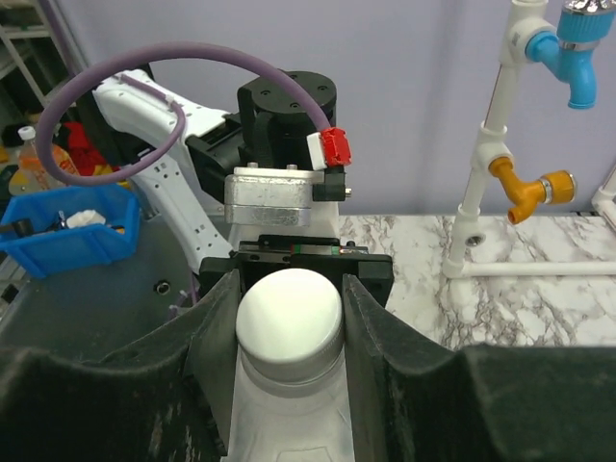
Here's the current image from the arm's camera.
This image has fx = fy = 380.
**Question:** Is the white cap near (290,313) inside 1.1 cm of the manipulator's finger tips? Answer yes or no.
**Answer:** no

